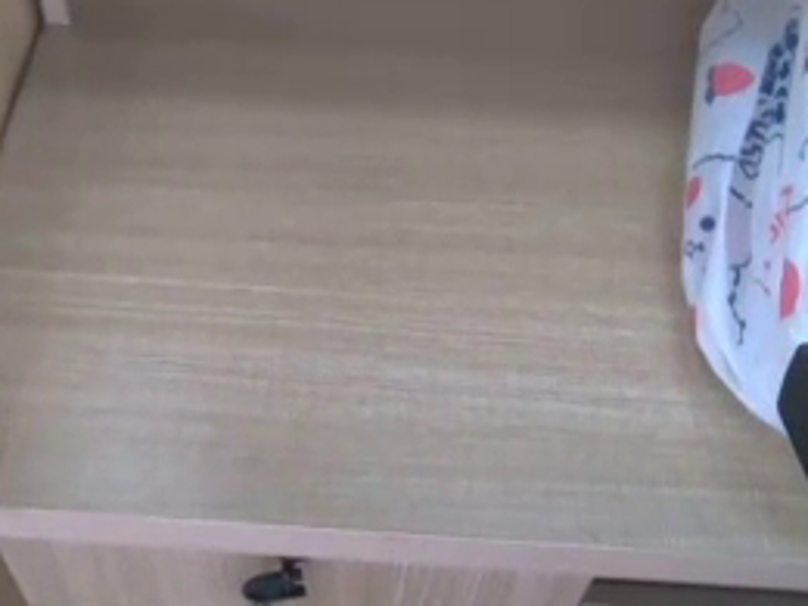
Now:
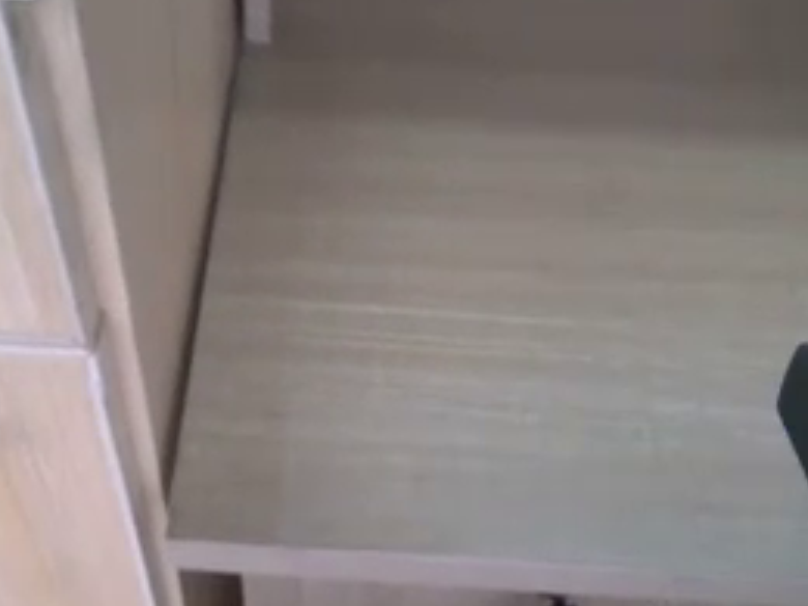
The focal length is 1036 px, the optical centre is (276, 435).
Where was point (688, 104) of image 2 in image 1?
[474, 81]
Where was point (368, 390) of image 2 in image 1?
[108, 356]
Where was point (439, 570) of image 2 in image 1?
[153, 528]
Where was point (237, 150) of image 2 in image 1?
[19, 127]
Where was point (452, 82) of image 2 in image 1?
[243, 61]
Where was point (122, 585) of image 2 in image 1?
out of view
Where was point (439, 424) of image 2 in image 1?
[172, 388]
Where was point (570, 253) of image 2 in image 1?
[330, 225]
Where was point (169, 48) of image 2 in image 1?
out of view
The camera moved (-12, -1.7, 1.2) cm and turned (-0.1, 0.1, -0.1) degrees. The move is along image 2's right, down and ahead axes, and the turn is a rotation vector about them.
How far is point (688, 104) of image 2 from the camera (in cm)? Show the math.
Same point in image 1: (474, 81)
Lens distortion: small
Corrected for the turn = (474, 81) rotated by (0.1, -0.1, 0.1) degrees = (473, 79)
Disparity in x = 473 − 688 = -215 px
Pixels from centre = 473 − 276 = 197 px
Depth = (focal length × move right − pixels from centre × move ahead) / disparity = (1036 × (-12) − 197 × 1.2) / (-215) = (-12432 − 236.4) / (-215) = -12668.4 / (-215) = 58.9 cm
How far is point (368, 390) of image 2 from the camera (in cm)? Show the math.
Same point in image 1: (108, 356)
Lens distortion: small
Corrected for the turn = (108, 356) rotated by (0.1, -0.1, 0.1) degrees = (106, 354)
Disparity in x = 106 − 368 = -262 px
Pixels from centre = 106 − 276 = -170 px
Depth = (focal length × move right − pixels from centre × move ahead) / disparity = (1036 × (-12) − (-170) × 1.2) / (-262) = (-12432 − (-204)) / (-262) = -12228 / (-262) = 46.7 cm
